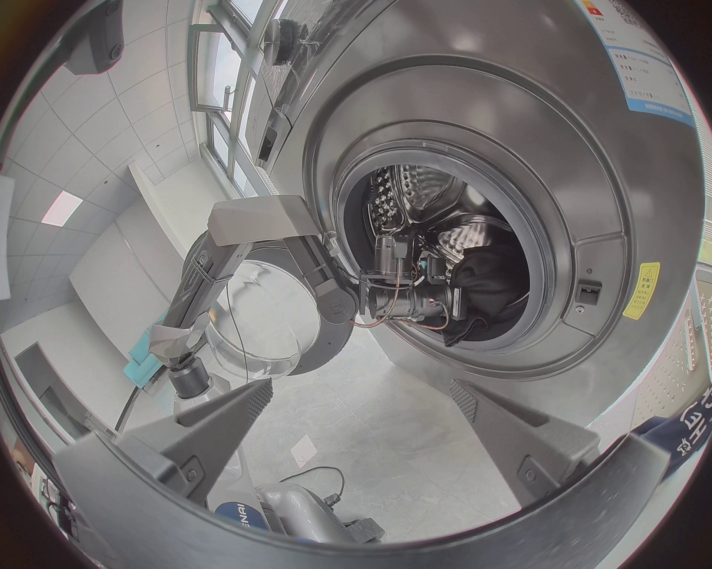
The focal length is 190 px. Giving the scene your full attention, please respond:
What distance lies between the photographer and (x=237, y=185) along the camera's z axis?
3.103 m

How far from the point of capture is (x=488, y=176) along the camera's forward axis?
4.51 inches

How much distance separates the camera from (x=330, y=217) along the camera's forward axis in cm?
32.7

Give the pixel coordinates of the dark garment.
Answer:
[489,284]

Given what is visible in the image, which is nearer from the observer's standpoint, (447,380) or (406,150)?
(406,150)

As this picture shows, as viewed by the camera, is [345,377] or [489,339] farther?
[345,377]

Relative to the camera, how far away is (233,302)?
1.227ft

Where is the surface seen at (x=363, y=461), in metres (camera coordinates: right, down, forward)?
(0.021, 0.517, 0.438)

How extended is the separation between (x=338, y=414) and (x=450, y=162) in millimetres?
759

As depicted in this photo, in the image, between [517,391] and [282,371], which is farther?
[282,371]

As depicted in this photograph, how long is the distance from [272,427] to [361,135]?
3.266 ft

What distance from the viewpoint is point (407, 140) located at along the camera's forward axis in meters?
0.140

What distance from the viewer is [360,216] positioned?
0.330 meters

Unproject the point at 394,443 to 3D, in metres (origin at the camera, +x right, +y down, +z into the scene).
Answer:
(0.107, 0.458, 0.448)

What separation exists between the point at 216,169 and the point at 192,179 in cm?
52.6

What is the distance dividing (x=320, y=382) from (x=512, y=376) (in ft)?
2.424

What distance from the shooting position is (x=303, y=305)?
401 mm

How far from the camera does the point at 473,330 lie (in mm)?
280
